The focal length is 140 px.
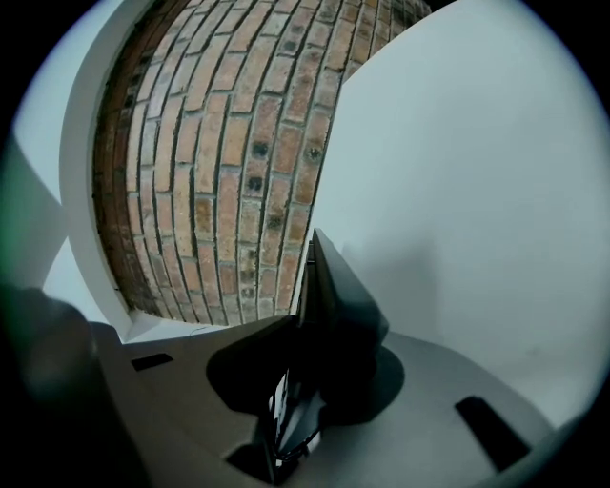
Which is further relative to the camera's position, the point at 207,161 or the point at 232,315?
the point at 232,315

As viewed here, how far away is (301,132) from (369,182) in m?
0.228

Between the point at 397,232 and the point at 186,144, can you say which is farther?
the point at 186,144

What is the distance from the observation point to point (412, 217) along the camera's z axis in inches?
4.87

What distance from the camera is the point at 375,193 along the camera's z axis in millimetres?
174

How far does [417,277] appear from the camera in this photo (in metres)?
0.114

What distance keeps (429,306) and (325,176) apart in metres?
0.310

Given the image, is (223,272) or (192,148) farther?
(223,272)

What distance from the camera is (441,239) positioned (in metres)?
0.095

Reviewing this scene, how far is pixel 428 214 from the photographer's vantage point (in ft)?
0.351

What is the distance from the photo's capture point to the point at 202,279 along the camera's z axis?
1.279ft

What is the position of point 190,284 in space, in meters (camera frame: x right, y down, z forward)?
(-0.379, 0.129, 0.387)

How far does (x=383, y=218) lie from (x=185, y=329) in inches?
28.70

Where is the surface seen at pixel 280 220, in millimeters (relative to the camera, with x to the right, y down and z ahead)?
(-68, -63, 369)

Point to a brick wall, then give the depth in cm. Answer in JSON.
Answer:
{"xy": [219, 161], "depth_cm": 27.8}

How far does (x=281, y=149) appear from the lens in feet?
0.974

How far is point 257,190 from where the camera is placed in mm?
326

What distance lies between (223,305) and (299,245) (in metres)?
0.347
